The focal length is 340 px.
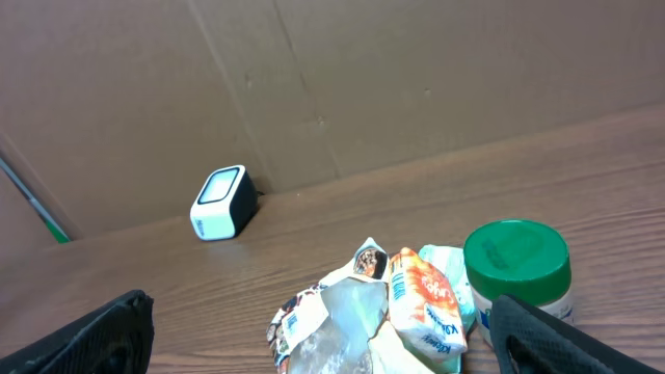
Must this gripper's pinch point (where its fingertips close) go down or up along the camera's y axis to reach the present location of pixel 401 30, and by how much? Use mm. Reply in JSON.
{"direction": "up", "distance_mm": 276}

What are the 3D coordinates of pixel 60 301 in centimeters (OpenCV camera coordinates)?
(-48.1, 20.8, 59.7)

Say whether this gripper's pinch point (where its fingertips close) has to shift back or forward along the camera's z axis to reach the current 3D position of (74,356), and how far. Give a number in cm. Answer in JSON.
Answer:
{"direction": "back", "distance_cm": 2.9}

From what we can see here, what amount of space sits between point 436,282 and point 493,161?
1.045 feet

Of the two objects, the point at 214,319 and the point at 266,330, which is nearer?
the point at 266,330

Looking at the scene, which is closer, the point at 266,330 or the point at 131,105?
the point at 266,330

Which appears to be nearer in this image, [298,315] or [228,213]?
[298,315]

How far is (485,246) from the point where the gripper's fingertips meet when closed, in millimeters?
188

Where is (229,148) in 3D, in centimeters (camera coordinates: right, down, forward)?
(-20.5, -7.7, 68.9)

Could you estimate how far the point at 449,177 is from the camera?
0.525m

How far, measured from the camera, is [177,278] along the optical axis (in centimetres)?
53.1

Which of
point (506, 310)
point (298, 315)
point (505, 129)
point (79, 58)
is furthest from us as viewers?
point (79, 58)

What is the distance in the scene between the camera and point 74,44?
0.653 metres

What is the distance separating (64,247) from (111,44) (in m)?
0.557

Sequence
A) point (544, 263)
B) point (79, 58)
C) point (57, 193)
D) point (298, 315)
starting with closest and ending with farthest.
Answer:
1. point (544, 263)
2. point (298, 315)
3. point (79, 58)
4. point (57, 193)

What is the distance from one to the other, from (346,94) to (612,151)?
1.277 ft

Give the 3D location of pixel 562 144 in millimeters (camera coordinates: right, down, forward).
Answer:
(344, -60, 493)

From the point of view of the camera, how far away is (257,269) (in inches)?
18.81

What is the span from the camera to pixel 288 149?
661 mm

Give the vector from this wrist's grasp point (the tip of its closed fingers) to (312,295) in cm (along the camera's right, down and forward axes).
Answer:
(-1.7, 7.5, 24.2)

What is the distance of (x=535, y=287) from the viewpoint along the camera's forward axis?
207 mm

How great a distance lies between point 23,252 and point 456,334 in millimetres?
1183

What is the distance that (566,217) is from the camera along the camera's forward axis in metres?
0.362

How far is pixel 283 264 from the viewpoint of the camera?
46.7cm

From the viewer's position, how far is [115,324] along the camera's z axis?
7.8 cm

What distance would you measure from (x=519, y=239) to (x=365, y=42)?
0.411 metres

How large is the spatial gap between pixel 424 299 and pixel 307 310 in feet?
0.399
